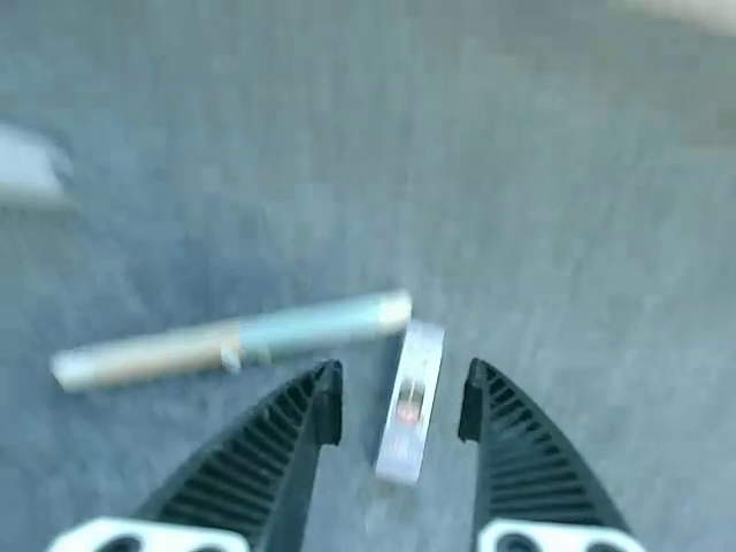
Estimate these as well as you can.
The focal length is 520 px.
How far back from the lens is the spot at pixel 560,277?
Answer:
The spot at pixel 560,277 sits about 0.248 metres away.
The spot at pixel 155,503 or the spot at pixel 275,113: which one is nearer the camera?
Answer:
The nearer one is the spot at pixel 155,503.
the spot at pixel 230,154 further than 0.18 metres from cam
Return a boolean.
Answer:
true
